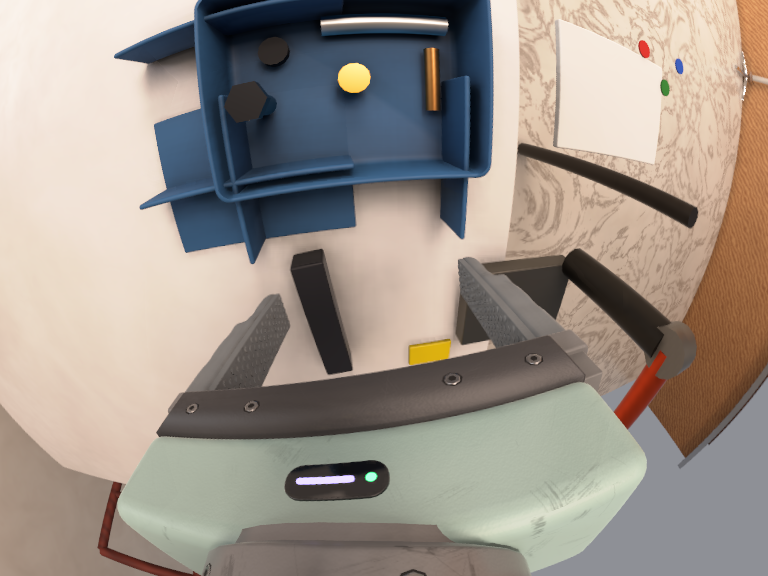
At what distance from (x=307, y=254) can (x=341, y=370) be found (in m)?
0.13

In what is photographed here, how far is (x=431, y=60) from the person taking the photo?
0.18m

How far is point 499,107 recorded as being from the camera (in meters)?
0.21

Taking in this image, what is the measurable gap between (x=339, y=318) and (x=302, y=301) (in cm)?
4.3

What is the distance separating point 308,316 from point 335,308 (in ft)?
0.08

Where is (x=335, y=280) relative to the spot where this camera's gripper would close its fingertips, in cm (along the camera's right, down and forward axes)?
(-3.7, -1.1, 9.5)

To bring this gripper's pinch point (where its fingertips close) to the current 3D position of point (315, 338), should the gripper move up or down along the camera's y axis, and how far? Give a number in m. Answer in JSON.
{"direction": "down", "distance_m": 0.044}

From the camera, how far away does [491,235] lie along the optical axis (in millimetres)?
281

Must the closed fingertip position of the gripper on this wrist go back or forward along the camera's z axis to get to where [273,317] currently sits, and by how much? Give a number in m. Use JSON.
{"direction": "back", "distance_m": 0.019}

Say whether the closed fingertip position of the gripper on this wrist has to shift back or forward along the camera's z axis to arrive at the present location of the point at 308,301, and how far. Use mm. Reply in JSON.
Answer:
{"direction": "forward", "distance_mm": 69}

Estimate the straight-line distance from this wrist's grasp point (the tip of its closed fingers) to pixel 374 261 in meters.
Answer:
0.10

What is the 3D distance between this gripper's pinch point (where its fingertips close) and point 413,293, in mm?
123

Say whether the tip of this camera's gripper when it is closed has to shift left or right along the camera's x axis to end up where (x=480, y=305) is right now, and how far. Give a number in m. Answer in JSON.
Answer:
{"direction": "right", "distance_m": 0.056}

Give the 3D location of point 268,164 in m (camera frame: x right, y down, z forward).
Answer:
(-0.090, -0.096, 0.212)

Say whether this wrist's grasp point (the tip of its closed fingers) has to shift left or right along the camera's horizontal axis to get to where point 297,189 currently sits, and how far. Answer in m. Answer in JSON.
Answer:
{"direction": "left", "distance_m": 0.044}

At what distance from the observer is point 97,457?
1.373 feet

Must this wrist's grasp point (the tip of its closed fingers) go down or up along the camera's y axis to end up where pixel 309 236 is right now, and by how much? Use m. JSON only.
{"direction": "up", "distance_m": 0.048}

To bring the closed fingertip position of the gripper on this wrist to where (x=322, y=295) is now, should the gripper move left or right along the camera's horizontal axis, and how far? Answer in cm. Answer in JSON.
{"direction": "left", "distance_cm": 4.4}

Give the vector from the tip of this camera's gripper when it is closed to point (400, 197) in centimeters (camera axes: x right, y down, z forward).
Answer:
(2.2, -8.0, 6.3)

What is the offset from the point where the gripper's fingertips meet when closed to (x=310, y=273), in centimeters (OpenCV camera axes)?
(-5.1, -1.5, 5.5)
